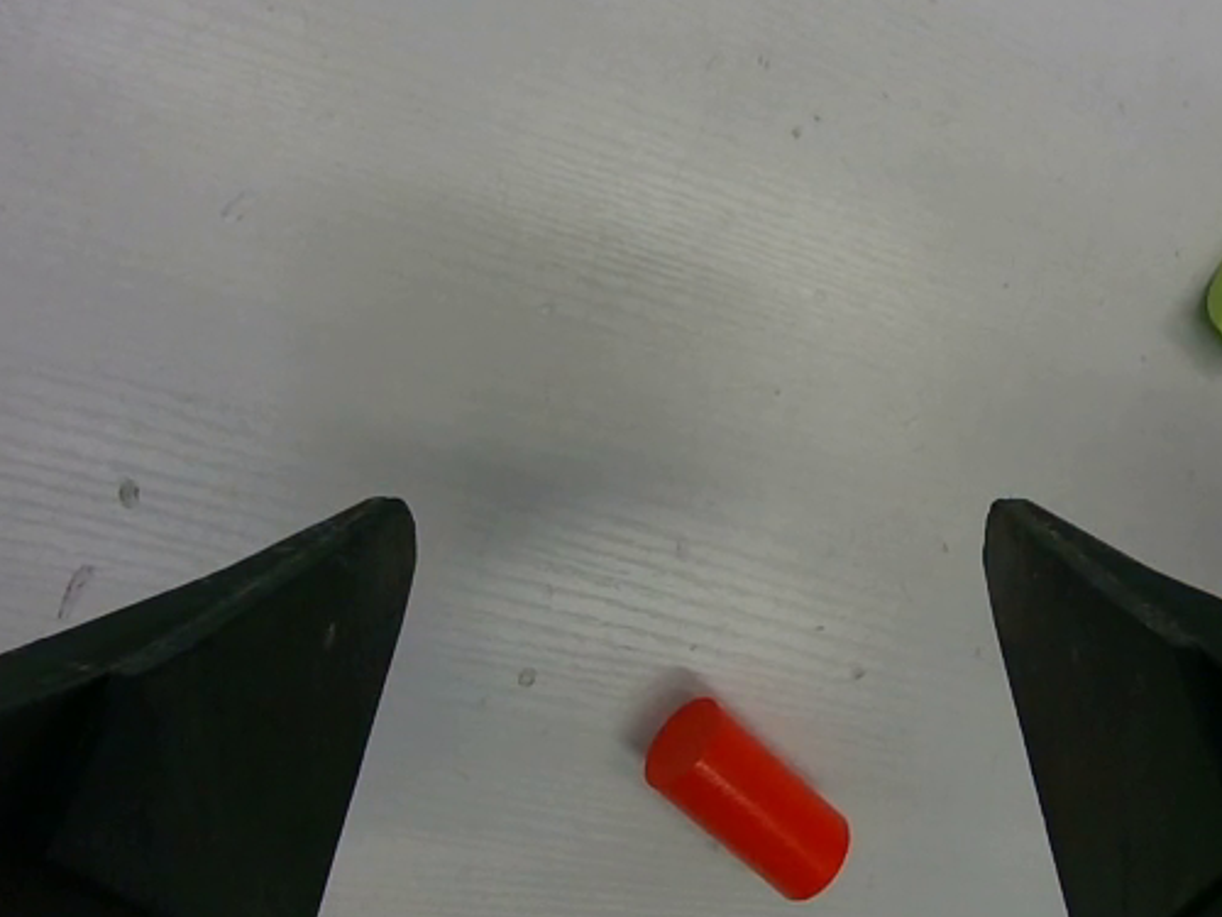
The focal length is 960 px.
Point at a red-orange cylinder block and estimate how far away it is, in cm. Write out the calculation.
Pixel: (707, 764)
Edge pixels: (665, 727), (832, 877)
Size in pixels = √((832 - 665)² + (877 - 727)²) = 224 px
Physical size ≈ 5.3 cm
Distance = focal length × physical size / size in pixels = 960 × 5.3 / 224 = 22.7 cm
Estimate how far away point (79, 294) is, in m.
0.184
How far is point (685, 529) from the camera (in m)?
0.228
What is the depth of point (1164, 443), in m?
0.270
